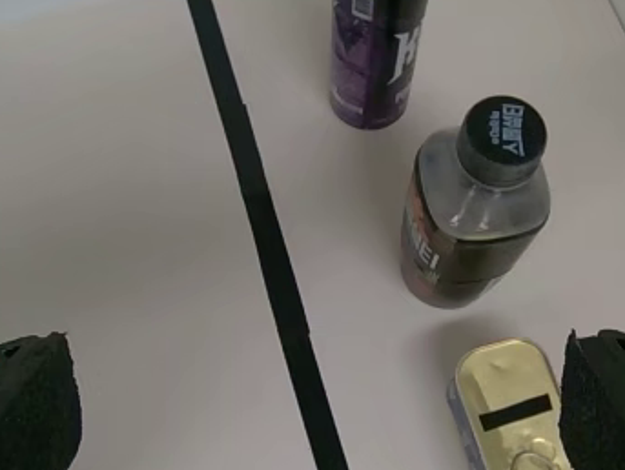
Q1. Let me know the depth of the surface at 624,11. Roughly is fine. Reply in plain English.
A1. The depth of the surface at 624,11 is 557 millimetres.

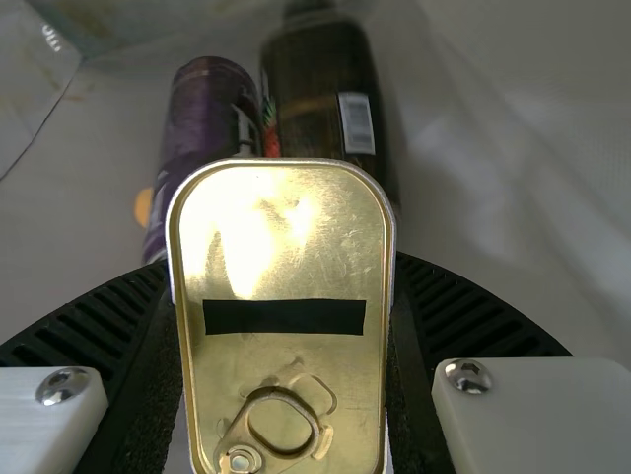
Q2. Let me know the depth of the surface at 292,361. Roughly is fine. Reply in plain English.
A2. The depth of the surface at 292,361 is 97 millimetres.

